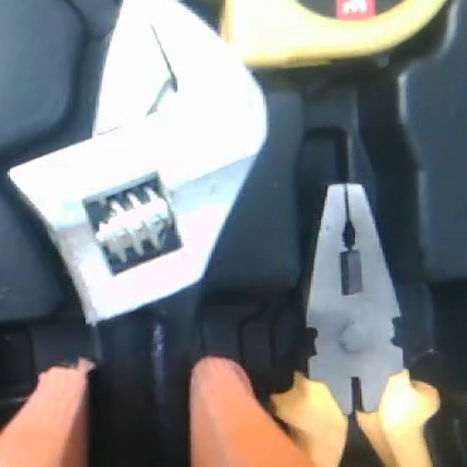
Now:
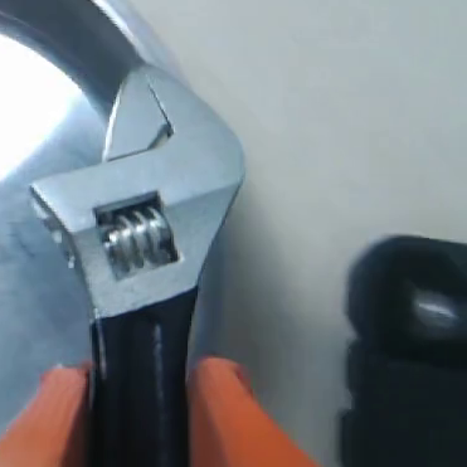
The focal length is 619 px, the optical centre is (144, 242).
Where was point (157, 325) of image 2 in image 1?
moved
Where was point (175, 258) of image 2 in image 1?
moved
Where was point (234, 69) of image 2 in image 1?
out of view
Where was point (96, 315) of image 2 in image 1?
moved
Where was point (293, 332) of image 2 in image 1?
out of view
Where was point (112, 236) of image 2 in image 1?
moved
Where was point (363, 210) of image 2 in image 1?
out of view
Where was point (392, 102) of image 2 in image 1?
out of view
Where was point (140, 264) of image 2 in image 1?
moved
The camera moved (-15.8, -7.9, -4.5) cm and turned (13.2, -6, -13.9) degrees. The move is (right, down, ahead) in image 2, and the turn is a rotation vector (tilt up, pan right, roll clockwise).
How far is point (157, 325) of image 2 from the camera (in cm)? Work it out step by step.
In image 1: it moved, so can't triangulate
Depth ≈ 11.7 cm
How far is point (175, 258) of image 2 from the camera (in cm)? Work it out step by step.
In image 1: it moved, so can't triangulate
Depth ≈ 12.1 cm
